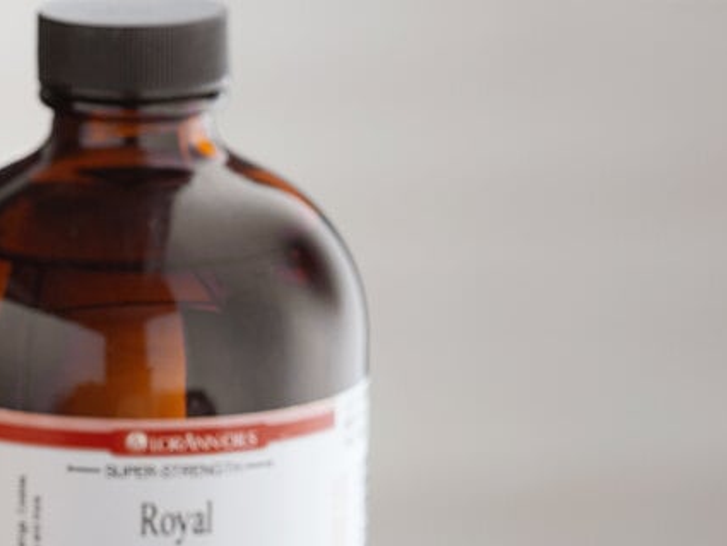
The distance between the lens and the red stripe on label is 22.9 in.
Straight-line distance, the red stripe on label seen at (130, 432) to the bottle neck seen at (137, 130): 2.1 in.
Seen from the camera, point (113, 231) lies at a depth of 23.4 in.
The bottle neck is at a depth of 23.7 in.
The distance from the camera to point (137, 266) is 23.3 in.
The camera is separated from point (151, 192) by 23.6 in.
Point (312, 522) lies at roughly 23.5 in from the camera.
